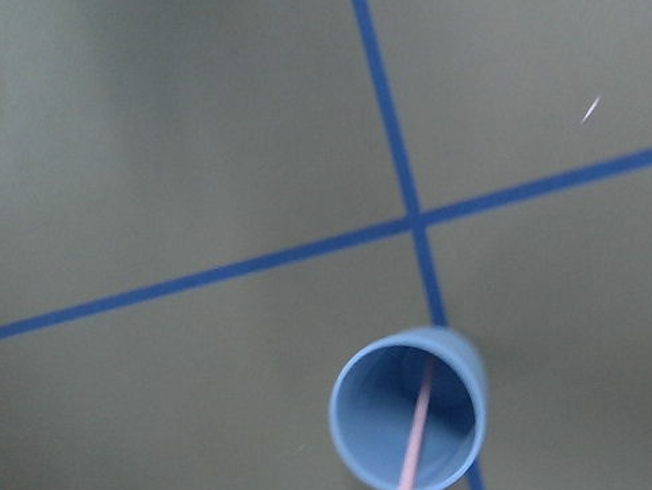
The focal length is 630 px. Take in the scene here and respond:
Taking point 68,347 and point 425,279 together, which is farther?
point 68,347

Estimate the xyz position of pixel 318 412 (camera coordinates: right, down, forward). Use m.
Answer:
(-0.005, 0.117, 0.436)

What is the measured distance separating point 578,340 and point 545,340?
19mm

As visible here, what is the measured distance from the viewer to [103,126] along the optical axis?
487mm

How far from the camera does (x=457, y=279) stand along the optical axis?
401mm

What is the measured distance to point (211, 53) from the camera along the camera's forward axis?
45.4 cm

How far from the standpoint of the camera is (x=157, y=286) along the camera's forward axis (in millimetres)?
476

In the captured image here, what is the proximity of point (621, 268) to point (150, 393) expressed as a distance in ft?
1.135

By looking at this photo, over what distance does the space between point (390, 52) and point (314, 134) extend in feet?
0.241

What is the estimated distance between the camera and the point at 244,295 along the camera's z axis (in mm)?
452

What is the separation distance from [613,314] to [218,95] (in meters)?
0.303

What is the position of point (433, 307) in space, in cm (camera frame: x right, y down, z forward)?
(7.1, 4.1, 40.7)

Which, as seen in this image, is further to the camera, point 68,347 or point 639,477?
point 68,347

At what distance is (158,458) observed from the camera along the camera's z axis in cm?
48.1

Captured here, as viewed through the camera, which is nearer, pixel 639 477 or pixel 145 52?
pixel 639 477

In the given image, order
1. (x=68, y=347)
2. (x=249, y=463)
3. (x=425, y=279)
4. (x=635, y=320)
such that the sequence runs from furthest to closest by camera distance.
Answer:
(x=68, y=347)
(x=249, y=463)
(x=425, y=279)
(x=635, y=320)

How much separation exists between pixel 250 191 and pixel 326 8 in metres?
0.133

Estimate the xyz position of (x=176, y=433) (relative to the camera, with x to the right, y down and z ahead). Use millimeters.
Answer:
(-112, 142, 475)

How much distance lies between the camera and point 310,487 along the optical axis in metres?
0.440

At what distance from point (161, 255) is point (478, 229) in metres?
0.233

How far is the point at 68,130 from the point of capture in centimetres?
49.7

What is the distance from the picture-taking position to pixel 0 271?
20.67 inches

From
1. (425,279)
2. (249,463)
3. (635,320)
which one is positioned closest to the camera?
(635,320)
